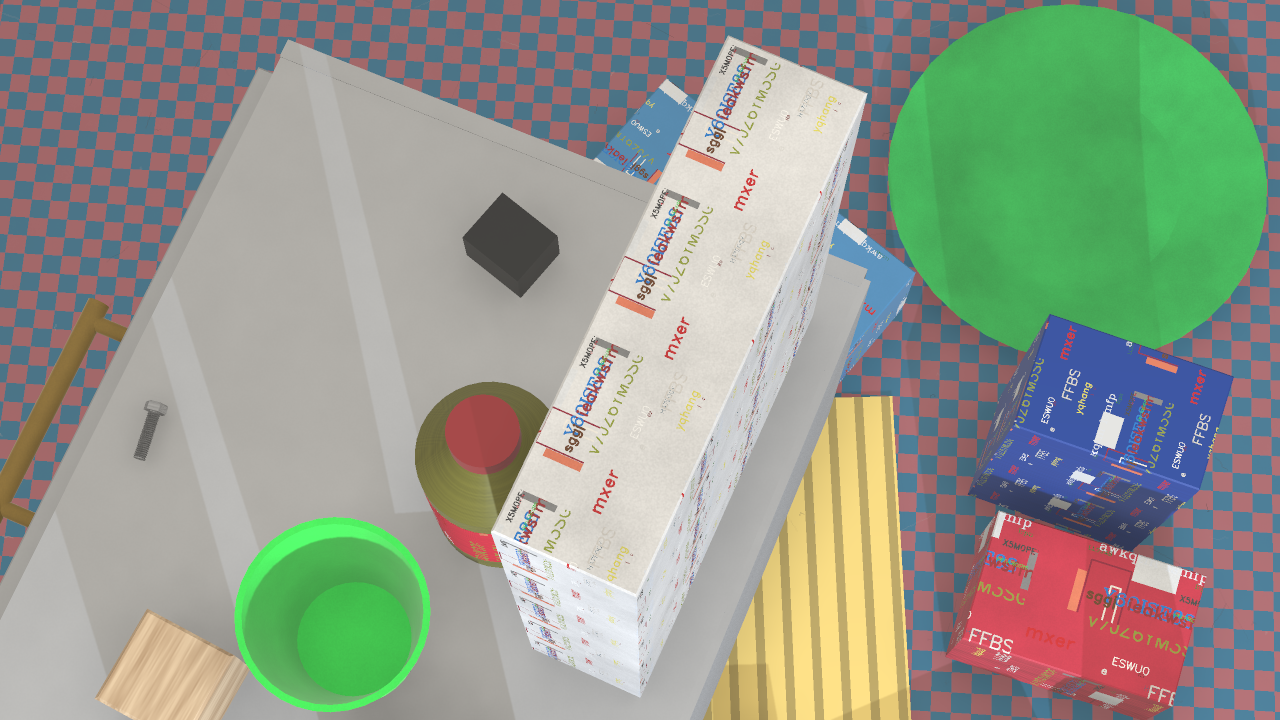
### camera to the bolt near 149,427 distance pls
approx. 1.04 metres

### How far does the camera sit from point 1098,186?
approx. 1.35 metres

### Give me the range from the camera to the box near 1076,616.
approx. 1.21 metres

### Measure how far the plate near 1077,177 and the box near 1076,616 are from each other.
approx. 0.28 metres

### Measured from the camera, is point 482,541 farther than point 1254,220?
no

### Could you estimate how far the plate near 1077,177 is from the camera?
approx. 1.35 metres

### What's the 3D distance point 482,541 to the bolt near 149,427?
approx. 0.18 metres

